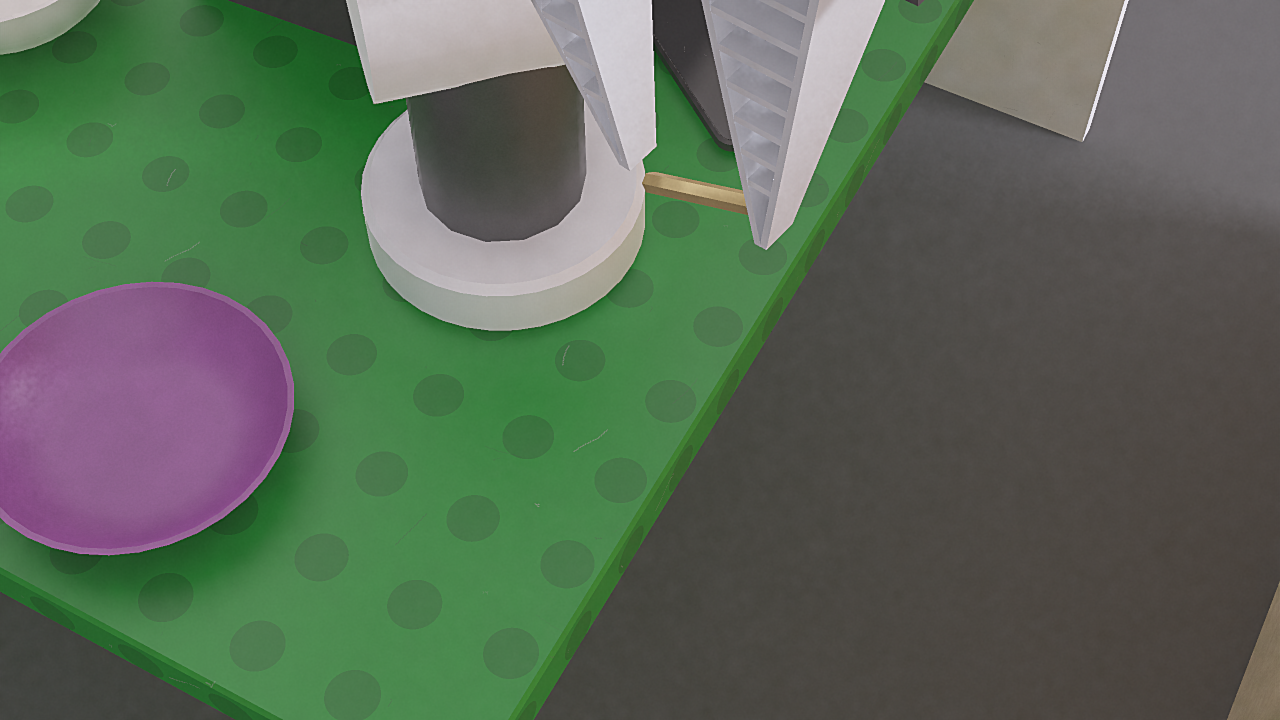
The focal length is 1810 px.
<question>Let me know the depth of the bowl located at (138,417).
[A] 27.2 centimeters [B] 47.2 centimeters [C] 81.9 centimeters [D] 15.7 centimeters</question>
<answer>[C]</answer>
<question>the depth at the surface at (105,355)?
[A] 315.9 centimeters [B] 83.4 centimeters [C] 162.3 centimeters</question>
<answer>[B]</answer>
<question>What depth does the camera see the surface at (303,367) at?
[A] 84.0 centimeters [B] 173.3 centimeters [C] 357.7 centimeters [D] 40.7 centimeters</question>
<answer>[A]</answer>
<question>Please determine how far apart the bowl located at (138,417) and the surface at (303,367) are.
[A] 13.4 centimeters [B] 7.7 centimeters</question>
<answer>[B]</answer>
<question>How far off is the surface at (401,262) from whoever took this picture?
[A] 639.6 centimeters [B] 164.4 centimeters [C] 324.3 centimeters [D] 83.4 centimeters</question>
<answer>[D]</answer>
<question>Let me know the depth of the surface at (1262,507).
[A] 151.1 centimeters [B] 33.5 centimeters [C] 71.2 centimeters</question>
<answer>[A]</answer>
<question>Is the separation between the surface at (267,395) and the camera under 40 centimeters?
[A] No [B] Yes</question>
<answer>[A]</answer>
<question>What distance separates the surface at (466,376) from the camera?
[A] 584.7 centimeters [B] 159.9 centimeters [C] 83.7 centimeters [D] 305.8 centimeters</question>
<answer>[C]</answer>
